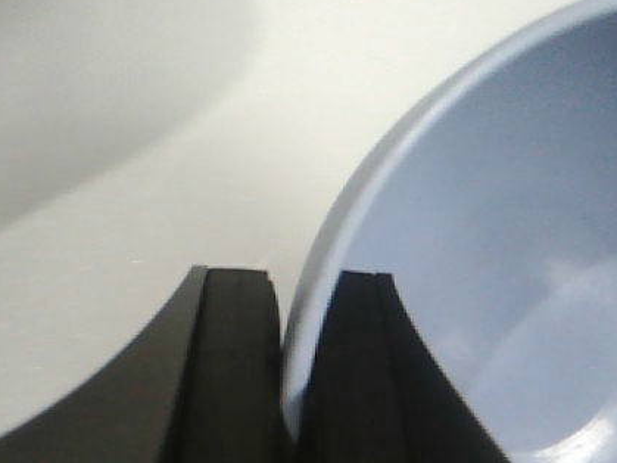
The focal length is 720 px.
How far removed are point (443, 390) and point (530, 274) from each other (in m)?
0.07

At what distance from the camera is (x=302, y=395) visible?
0.302 feet

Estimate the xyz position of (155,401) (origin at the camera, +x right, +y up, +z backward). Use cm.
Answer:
(-1.6, -1.8, -7.9)

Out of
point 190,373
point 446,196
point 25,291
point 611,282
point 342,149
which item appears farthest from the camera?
point 342,149

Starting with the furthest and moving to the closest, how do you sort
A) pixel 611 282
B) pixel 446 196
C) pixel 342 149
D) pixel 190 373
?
1. pixel 342 149
2. pixel 611 282
3. pixel 446 196
4. pixel 190 373

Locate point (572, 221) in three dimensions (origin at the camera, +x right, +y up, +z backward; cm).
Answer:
(5.4, 0.2, -15.2)

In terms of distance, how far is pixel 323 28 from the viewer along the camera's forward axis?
0.32m

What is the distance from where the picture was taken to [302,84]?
314mm

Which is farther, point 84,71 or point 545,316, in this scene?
point 84,71

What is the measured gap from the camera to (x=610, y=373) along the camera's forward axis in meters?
0.16

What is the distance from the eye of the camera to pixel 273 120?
1.021 feet

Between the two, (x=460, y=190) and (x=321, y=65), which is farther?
(x=321, y=65)

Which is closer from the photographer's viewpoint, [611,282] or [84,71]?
[611,282]

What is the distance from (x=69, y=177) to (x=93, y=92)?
38mm

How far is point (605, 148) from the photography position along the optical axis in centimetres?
14.4

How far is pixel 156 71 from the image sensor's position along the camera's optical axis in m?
0.31

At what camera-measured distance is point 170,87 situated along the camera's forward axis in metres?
0.31

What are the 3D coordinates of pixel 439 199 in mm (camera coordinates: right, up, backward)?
(25, 6, -137)

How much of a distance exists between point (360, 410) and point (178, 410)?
2.0 centimetres

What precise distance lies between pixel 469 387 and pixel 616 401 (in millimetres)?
34

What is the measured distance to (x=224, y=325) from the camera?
0.10 meters

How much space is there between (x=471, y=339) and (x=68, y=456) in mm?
99

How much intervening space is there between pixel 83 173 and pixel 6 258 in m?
0.04
